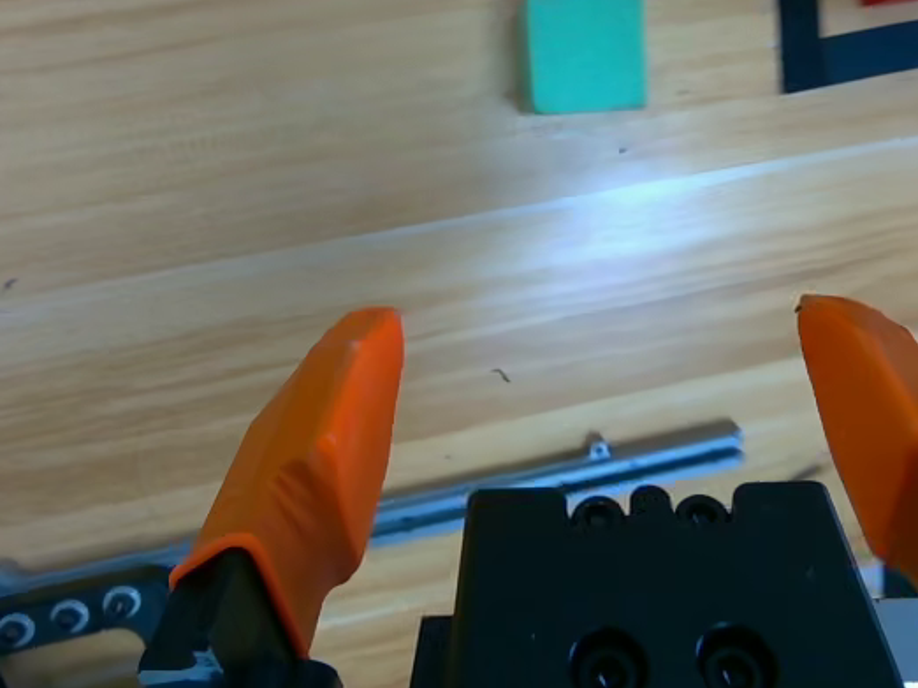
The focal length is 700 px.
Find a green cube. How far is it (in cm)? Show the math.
Pixel: (584, 32)
Endpoints: (526, 52), (644, 47)
Size in pixels = √((644 - 526)² + (52 - 47)²) = 118 px
True size ≈ 4.0 cm
Depth = focal length × true size / size in pixels = 700 × 4.0 / 118 = 23.7 cm
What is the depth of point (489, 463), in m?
0.31
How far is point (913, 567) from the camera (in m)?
0.10
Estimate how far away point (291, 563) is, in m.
0.09
